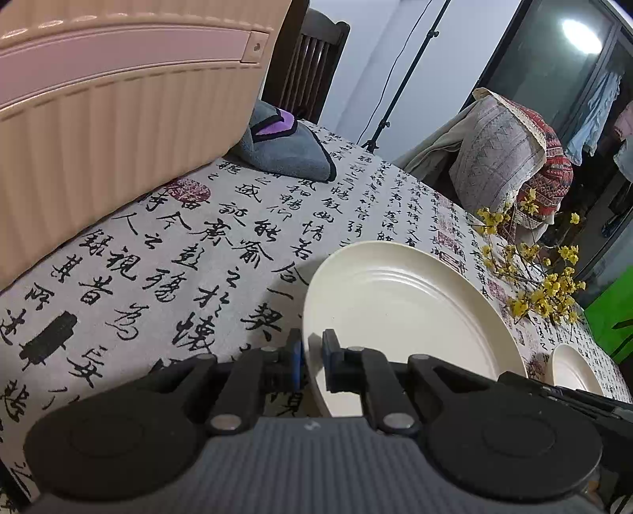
Compute the depth of the point at x=229, y=153 in camera coordinates. A rough figure will do. 31 centimetres
camera to the point at x=414, y=68 distance pls
A rough figure will do. 120 centimetres
depth of the point at x=389, y=106
A rough figure will do. 137 centimetres
What's the distance to the point at x=479, y=169 from the camera position? A rough figure will do. 79 centimetres
I want to know how far the point at x=171, y=413 is from the point at x=389, y=106. A rough figure will do. 164 centimetres
quick q: the point at x=396, y=263 under 60 centimetres from the cam? yes
I'd like the distance from the camera to the point at x=171, y=413. A rough figure will do. 6 centimetres
I need the actual distance from the point at x=396, y=263 to the point at x=479, y=169, not the on-screen one. A rough figure will do. 76 centimetres
